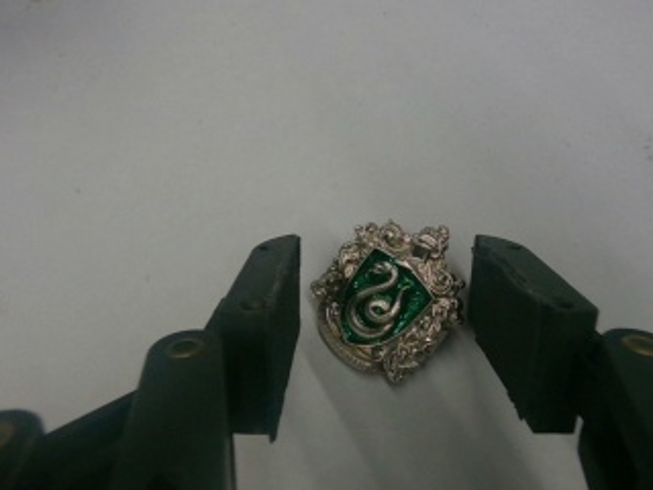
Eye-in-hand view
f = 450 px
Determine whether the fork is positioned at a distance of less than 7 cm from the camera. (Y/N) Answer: I don't see any fork in this image.
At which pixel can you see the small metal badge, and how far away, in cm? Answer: (384, 299), 10.1 cm
